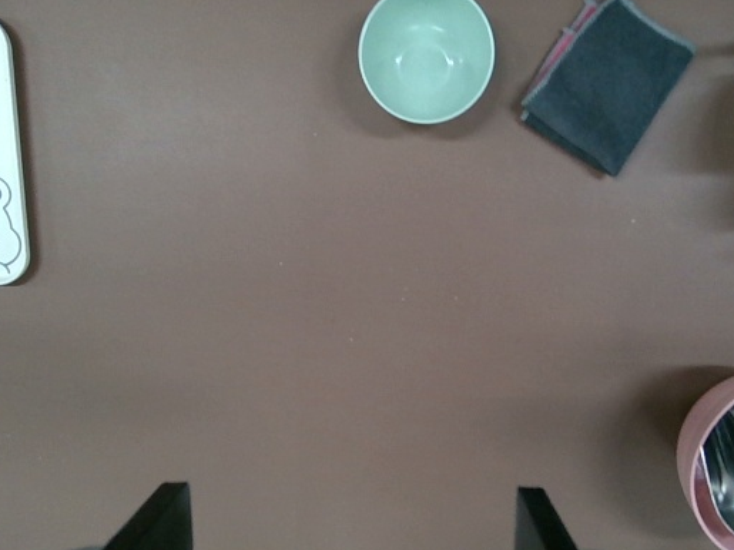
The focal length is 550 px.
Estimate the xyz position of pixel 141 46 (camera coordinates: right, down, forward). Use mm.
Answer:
(-222, -225, 562)

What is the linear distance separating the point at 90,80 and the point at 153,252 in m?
0.180

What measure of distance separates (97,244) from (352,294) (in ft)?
0.892

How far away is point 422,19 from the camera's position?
0.520m

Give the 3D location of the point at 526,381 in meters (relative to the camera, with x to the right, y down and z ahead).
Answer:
(0.172, 0.115, 0.583)

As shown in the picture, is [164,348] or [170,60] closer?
[170,60]

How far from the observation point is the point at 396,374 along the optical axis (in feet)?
1.936

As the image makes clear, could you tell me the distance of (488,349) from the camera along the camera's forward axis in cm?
58.1

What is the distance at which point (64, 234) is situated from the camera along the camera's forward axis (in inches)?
23.25

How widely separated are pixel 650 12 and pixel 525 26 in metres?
0.122

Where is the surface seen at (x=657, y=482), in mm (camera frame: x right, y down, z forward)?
(325, 232, 589)

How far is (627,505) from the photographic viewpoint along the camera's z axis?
1.949 feet

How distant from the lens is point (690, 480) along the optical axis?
1.626 ft

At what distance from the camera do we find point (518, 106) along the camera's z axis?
54.8cm

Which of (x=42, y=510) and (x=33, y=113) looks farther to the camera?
(x=42, y=510)

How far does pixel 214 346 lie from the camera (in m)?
0.598

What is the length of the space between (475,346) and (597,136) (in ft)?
0.800

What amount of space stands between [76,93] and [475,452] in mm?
559

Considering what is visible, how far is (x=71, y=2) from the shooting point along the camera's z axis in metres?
0.561

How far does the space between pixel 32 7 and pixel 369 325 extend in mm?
457

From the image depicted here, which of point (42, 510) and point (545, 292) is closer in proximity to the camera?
point (545, 292)
